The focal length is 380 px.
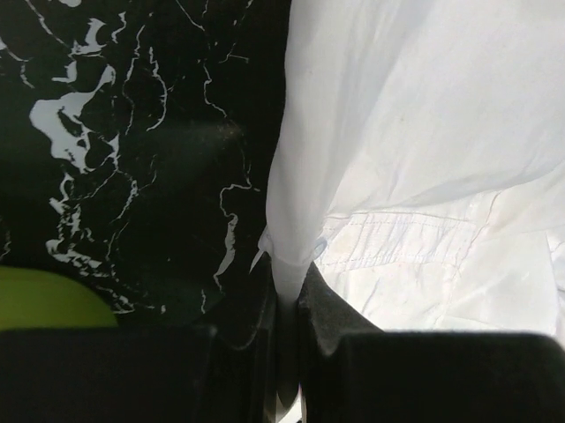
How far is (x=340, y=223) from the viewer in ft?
0.77

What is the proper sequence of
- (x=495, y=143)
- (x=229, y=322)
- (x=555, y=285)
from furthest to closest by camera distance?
(x=555, y=285)
(x=495, y=143)
(x=229, y=322)

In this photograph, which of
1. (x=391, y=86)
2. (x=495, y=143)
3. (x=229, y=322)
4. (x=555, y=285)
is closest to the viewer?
(x=229, y=322)

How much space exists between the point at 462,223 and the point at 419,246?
0.03 metres

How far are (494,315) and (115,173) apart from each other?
11.15 inches

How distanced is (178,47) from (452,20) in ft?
0.45

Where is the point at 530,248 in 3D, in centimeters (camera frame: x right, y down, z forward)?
(17.7, 2.6, 26.5)

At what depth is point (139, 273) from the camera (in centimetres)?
24.3

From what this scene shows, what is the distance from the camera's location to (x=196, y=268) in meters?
0.25

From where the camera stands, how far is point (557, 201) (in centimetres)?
24.7

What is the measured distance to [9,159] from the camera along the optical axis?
19.5cm

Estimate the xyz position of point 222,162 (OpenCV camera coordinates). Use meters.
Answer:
(-0.032, -0.027, 0.210)

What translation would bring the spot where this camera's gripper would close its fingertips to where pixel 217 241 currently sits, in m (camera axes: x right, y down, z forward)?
(-0.042, -0.001, 0.088)

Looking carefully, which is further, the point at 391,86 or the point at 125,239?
the point at 125,239

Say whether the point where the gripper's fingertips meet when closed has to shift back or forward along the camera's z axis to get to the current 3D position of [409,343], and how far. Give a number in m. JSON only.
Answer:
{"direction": "back", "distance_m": 0.117}

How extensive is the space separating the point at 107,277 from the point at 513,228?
10.70 inches

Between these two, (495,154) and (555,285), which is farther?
(555,285)

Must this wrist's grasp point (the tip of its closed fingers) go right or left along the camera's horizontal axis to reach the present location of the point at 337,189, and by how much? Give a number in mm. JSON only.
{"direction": "right", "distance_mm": 31}

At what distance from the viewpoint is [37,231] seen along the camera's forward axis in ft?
0.72

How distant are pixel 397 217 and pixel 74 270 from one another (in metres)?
0.20

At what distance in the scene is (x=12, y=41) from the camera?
168 mm

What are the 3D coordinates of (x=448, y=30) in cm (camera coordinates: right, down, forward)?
(8.4, -9.2, 19.1)

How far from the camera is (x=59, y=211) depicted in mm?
214

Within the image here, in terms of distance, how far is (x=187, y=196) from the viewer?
0.22m

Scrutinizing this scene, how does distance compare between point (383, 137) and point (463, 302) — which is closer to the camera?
point (383, 137)

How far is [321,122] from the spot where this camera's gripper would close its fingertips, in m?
0.09

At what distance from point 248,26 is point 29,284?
177mm
